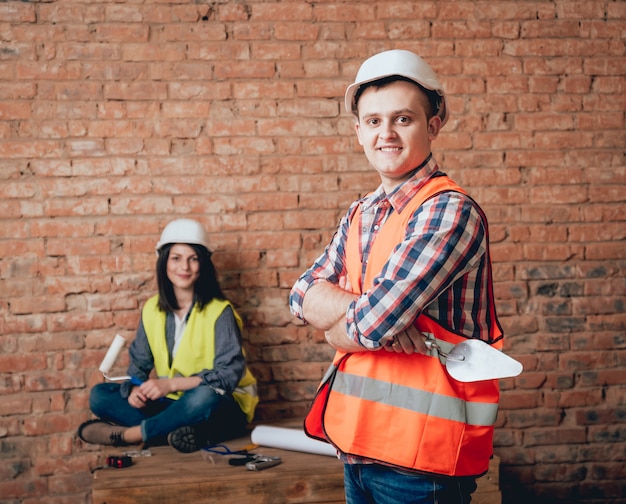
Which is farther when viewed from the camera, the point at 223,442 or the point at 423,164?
the point at 223,442

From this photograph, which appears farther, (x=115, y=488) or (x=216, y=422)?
(x=216, y=422)

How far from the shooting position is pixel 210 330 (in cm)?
295

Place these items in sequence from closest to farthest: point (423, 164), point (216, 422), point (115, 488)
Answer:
point (423, 164), point (115, 488), point (216, 422)

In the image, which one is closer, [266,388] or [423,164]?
[423,164]

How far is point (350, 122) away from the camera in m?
3.13

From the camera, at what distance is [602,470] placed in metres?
3.24

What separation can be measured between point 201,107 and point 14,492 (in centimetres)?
203

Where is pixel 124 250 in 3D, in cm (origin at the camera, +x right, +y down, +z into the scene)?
(-91, -1, 309)

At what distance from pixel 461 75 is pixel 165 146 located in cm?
149

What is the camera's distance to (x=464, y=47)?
3.16 m

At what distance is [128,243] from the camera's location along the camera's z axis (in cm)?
309

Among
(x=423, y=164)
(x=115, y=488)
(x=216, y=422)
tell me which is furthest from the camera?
(x=216, y=422)

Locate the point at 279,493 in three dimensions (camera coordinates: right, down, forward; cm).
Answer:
(-12, 90, 239)

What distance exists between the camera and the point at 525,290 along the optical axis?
3213mm

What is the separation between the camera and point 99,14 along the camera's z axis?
3.05 m

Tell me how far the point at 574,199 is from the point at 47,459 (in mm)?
2868

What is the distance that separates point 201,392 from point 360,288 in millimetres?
1562

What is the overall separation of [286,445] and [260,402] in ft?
1.71

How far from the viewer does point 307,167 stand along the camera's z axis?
10.3 feet

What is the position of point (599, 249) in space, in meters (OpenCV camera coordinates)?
(1.44, -0.01, 3.22)

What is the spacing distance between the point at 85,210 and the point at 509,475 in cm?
246

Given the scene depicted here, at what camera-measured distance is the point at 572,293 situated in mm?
3223
